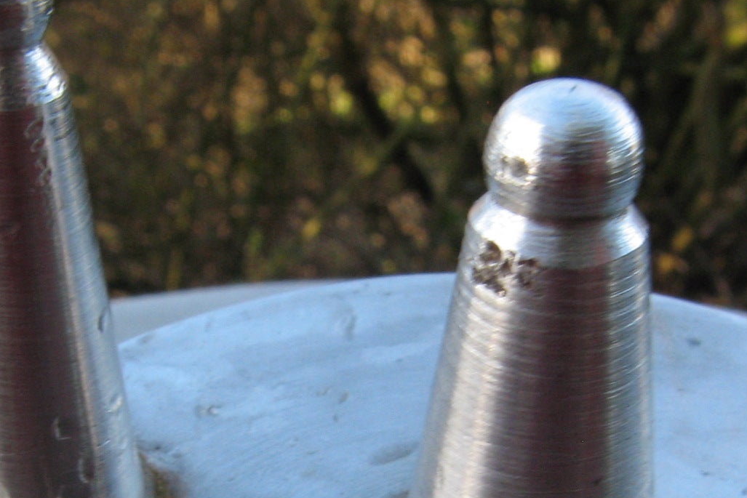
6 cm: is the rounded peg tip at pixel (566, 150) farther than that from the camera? Yes.
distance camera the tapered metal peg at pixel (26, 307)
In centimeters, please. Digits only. 14.5
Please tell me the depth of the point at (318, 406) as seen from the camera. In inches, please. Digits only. 7.0
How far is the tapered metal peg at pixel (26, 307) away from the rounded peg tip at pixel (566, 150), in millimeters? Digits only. 47
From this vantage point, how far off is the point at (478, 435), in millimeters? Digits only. 135
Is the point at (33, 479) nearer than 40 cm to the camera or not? Yes.
